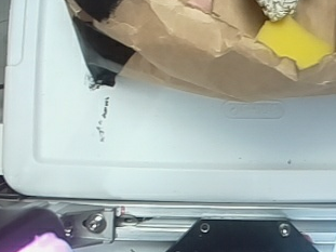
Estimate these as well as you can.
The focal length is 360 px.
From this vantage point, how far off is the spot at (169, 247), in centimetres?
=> The spot at (169, 247) sits about 27.4 centimetres away.
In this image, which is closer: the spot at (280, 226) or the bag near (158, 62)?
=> The bag near (158, 62), I think.
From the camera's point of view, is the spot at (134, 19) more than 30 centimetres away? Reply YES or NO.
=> NO
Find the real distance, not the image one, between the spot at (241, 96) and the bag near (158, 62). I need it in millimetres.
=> I'd say 48 millimetres.
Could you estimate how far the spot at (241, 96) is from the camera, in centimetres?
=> The depth is 18.8 centimetres.
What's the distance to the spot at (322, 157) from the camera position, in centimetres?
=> Maybe 27.8 centimetres.
